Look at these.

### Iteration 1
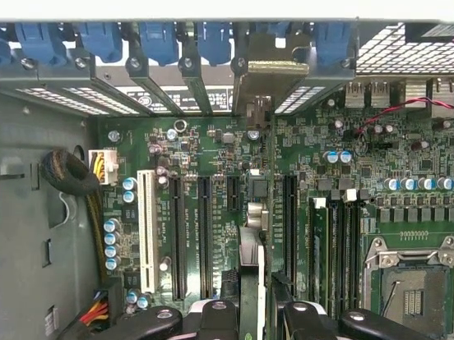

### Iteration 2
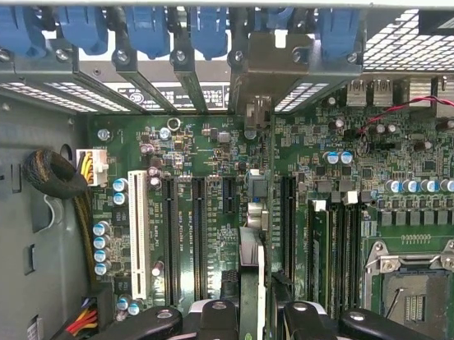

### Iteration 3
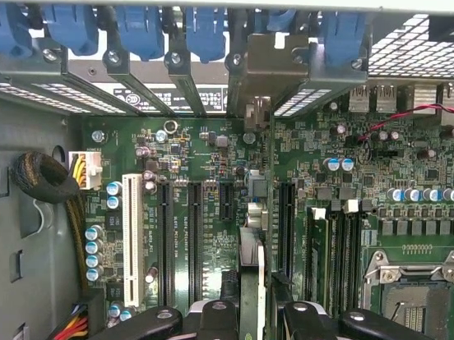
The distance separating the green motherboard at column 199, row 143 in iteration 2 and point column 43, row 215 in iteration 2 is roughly 103 mm.
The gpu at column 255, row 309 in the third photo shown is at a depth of 137 mm.
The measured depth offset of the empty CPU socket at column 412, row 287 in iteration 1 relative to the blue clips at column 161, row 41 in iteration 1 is 123 mm.
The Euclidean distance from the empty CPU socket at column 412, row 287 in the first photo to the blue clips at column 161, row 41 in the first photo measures 244 mm.
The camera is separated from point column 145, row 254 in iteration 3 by 218 mm.
